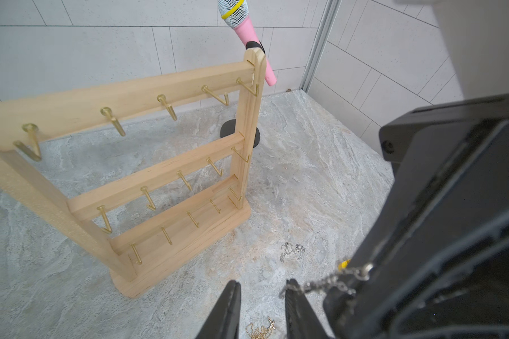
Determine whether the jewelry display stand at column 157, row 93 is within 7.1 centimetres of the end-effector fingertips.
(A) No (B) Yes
(A)
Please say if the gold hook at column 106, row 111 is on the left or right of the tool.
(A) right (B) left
(B)
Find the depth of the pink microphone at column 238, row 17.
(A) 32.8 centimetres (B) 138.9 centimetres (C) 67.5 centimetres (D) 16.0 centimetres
(A)
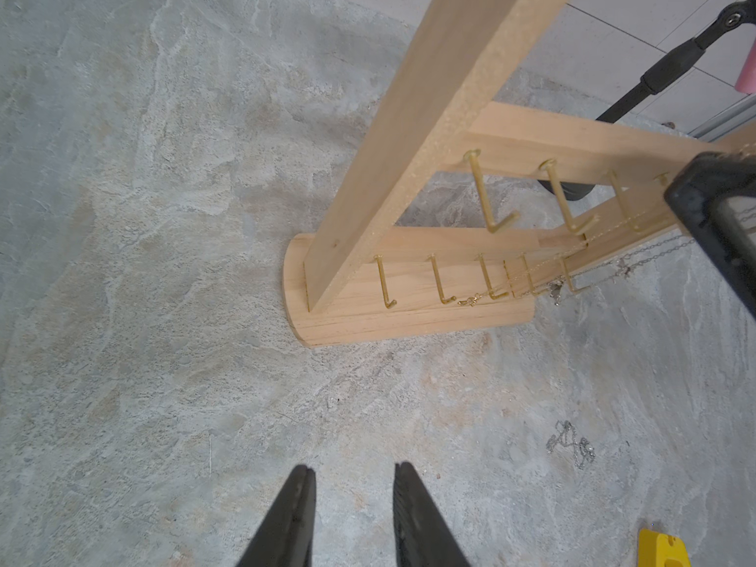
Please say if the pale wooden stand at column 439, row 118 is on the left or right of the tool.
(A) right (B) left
(A)
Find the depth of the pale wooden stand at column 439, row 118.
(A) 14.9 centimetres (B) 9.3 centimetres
(B)
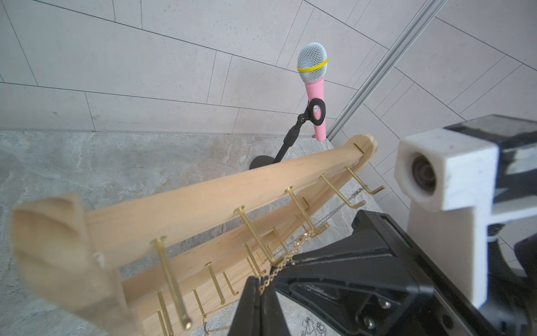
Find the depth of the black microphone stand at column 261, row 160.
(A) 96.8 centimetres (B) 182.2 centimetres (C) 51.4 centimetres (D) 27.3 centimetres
(C)
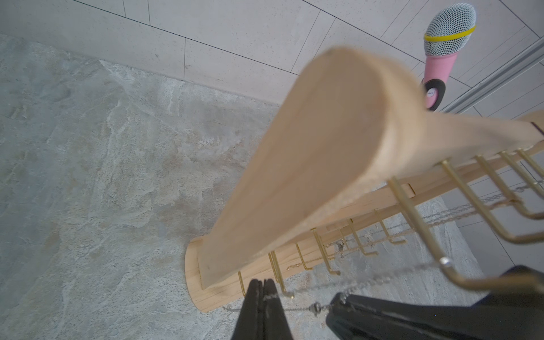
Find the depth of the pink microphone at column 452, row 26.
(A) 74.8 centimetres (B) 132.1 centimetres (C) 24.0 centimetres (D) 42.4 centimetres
(C)
